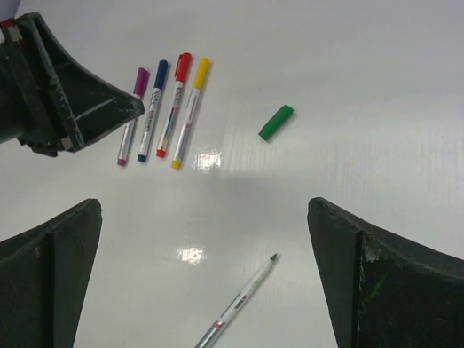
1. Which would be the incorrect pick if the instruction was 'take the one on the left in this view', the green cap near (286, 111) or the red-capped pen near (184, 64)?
The green cap
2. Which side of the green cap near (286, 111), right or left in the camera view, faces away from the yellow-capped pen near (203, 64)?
Right
